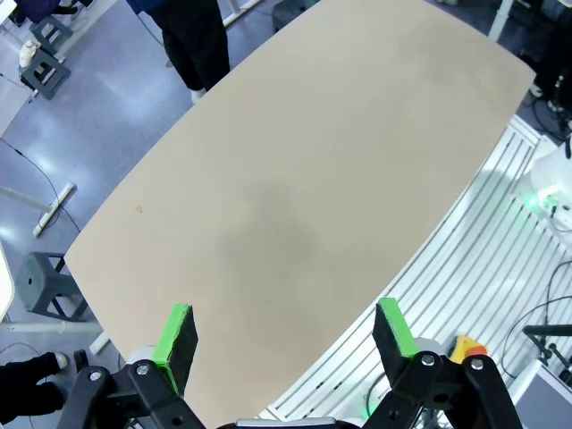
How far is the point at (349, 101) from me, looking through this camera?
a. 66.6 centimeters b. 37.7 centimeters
a
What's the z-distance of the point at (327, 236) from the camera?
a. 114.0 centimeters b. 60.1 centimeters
b
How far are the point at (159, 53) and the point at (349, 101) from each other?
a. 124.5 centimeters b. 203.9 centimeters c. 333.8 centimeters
b
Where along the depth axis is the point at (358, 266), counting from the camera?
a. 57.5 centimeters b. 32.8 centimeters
a
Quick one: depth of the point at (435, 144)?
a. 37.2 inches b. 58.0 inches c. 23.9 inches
c
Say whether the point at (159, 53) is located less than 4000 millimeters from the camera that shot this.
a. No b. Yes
b
